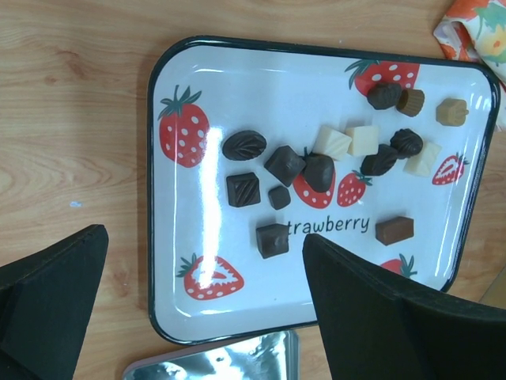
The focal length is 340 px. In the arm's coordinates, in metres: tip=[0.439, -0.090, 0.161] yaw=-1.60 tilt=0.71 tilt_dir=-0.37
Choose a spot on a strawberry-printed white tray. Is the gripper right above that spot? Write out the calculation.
Strawberry-printed white tray: at (232, 86)
Spot straight below the gripper: (159, 182)
Error right in the image ≈ 0.061 m
Error up in the image ≈ 0.077 m
Image right, in the arm's axes = (cos(yaw), sin(yaw)) = (cos(-1.60), sin(-1.60)) = (-0.029, -1.000)
Image up, in the arm's axes = (-sin(yaw), cos(yaw)) = (1.000, -0.029)
Move = error right · image right + error up · image up = 0.061 · (-0.029, -1.000) + 0.077 · (1.000, -0.029) = (0.075, -0.063) m
Goal = tip + move = (0.439, -0.090) + (0.075, -0.063) = (0.514, -0.153) m
Distance to move = √(0.075² + (-0.063)²) = 0.098 m
Lined up (within 0.02 m)? 0.098 ≥ 0.02, so no
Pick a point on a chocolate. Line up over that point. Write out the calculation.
Chocolate: at (244, 146)
Spot straight below the gripper: (159, 182)
Error right in the image ≈ 0.070 m
Error up in the image ≈ 0.029 m
Image right, in the arm's axes = (cos(yaw), sin(yaw)) = (cos(-1.60), sin(-1.60)) = (-0.029, -1.000)
Image up, in the arm's axes = (-sin(yaw), cos(yaw)) = (1.000, -0.029)
Move = error right · image right + error up · image up = 0.070 · (-0.029, -1.000) + 0.029 · (1.000, -0.029) = (0.027, -0.071) m
Goal = tip + move = (0.439, -0.090) + (0.027, -0.071) = (0.466, -0.161) m
Distance to move = √(0.027² + (-0.071)²) = 0.076 m
Lined up before moving (within 0.02 m)? 0.076 ≥ 0.02, so no
